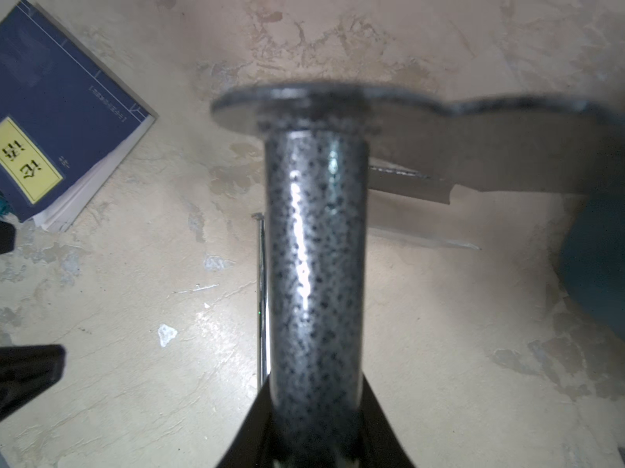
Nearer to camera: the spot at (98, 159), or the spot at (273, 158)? spot at (273, 158)
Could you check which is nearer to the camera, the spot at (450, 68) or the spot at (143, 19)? spot at (450, 68)
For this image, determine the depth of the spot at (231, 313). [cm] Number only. 22.9
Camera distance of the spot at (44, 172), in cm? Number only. 23.5
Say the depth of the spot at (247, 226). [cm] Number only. 23.4
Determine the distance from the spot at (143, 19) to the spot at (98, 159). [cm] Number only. 14.1
